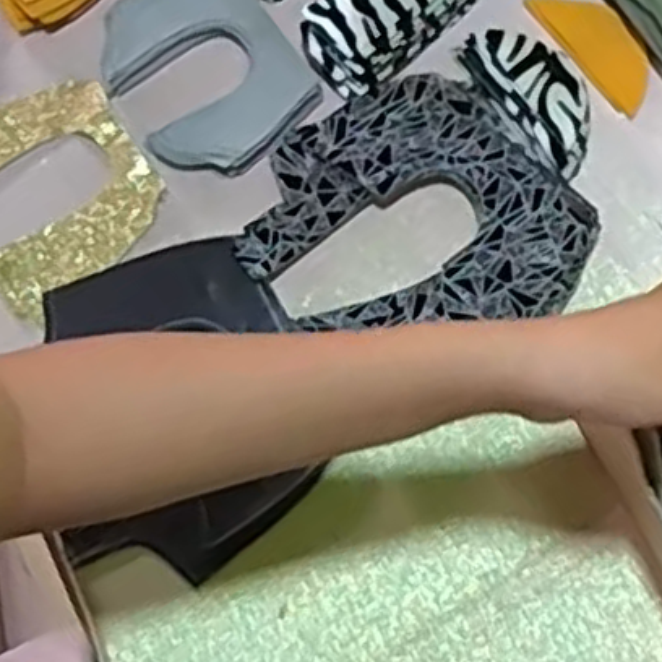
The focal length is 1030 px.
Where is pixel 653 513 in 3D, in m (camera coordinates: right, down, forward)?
(0.153, 0.087, 0.488)

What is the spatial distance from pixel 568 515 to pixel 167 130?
35.0 centimetres

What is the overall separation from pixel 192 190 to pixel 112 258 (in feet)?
0.22

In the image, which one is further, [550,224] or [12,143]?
[12,143]

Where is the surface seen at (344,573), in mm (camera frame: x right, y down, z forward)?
(8, 135, 588)

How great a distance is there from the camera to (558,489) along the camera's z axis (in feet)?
1.95

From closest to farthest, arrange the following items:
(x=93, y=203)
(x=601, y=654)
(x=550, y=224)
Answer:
1. (x=601, y=654)
2. (x=550, y=224)
3. (x=93, y=203)

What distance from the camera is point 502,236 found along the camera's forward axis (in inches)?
24.32

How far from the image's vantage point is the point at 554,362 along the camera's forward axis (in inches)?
15.11

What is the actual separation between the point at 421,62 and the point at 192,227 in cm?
19.3

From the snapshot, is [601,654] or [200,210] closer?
[601,654]

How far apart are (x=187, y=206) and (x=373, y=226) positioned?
0.12 m

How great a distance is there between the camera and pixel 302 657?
576mm

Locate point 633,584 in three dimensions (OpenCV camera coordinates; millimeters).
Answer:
(167, 140, 568)

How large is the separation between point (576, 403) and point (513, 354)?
3.0 centimetres

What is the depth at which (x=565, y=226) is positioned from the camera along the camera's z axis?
0.61 meters

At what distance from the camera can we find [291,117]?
2.217 feet

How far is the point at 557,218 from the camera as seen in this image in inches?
24.24

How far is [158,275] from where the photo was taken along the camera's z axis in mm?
639

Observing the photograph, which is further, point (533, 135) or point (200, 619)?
point (533, 135)

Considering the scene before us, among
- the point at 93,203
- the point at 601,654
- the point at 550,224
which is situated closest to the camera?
the point at 601,654

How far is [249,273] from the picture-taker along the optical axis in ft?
2.07

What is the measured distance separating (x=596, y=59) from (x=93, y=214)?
1.164 feet
